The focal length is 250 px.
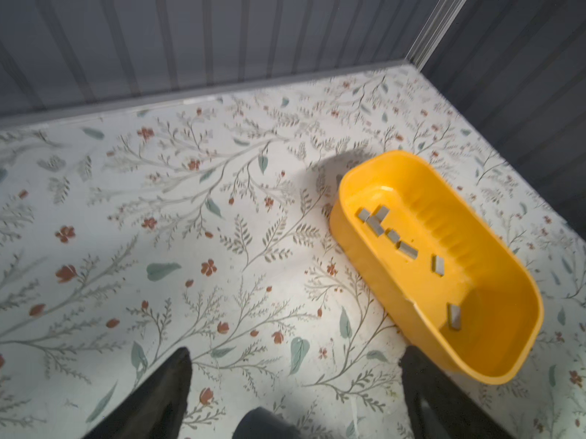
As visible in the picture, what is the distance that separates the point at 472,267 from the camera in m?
0.331

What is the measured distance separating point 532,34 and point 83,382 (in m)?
0.813

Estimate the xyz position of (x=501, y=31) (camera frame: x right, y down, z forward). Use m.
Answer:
(0.424, -0.358, 0.494)

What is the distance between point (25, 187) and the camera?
0.854 feet

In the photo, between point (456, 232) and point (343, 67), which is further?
point (343, 67)

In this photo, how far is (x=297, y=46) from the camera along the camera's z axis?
45.0 centimetres

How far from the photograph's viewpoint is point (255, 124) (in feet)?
1.251

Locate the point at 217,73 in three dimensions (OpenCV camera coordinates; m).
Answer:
(-0.126, -0.228, 0.413)

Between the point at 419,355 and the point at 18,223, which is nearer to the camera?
the point at 419,355

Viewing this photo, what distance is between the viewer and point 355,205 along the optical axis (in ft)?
1.155

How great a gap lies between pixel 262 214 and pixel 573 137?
605 millimetres

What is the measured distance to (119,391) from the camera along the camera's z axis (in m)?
0.206

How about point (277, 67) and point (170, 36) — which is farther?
point (277, 67)

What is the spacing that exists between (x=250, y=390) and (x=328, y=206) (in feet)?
0.724

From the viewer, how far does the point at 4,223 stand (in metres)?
0.241

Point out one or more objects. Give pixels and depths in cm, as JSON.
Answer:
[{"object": "yellow tray", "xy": [362, 258], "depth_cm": 27.6}]

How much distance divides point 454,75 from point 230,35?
1.754 feet

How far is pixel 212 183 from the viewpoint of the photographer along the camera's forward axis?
316 mm
